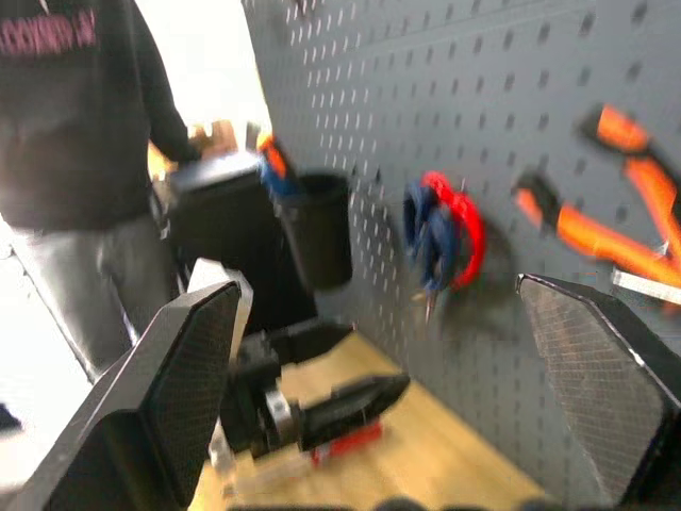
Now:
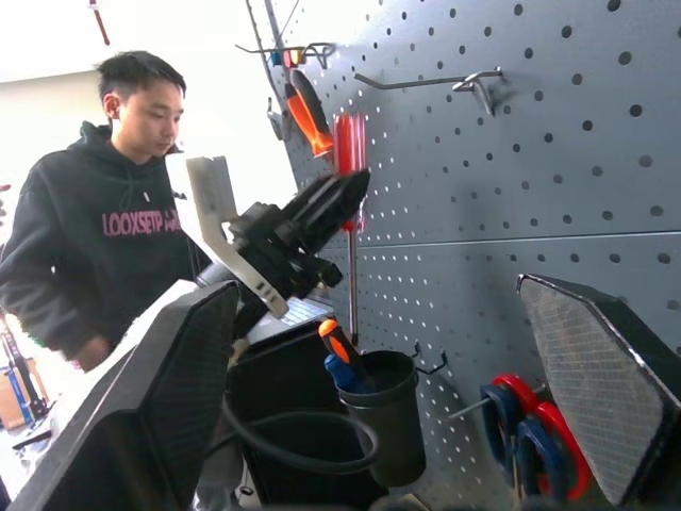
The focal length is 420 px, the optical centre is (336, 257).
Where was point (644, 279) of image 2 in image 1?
[568, 52]
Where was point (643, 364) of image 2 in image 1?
on the gripper
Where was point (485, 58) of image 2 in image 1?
out of view
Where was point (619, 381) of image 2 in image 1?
on the gripper
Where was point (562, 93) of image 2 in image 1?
out of view
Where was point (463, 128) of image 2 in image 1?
out of view
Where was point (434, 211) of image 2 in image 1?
[382, 3]
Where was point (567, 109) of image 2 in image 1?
out of view
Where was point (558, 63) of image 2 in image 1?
out of view
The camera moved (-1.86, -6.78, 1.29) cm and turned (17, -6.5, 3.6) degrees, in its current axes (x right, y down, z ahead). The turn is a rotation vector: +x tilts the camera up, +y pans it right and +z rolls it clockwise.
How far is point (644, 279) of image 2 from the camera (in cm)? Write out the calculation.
Same point in image 1: (568, 52)
Lens distortion: small
Corrected for the turn = (568, 52) rotated by (-17, 6.5, -3.6) degrees = (598, 167)
Shift in y = 167 - 279 = -112 px
Pixels from centre = 167 - 257 = -90 px
Depth = (focal length * move down - pixels from centre * move ahead) / shift = (420 * (-6.78) - (-90) * 1.29) / (-112) = (-2847.6 - (-116.1)) / (-112) = -2731.5 / (-112) = 24.4 cm
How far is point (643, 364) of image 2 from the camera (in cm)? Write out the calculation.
Same point in image 1: it moves with the camera, so can't triangulate
Depth by eye ≈ 6.6 cm
